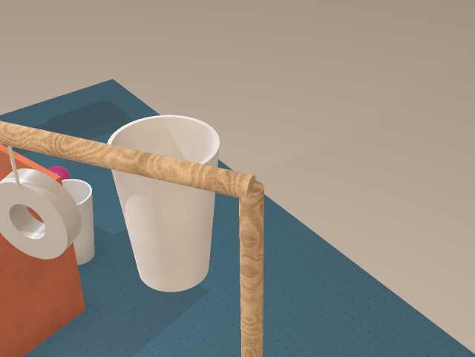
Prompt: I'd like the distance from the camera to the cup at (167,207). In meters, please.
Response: 0.49 metres

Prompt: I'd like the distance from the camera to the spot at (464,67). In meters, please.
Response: 2.95 metres

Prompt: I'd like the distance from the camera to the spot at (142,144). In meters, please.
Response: 0.54 metres

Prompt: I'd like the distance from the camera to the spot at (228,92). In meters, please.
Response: 2.80 metres

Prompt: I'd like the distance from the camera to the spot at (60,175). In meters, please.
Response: 1.19 metres

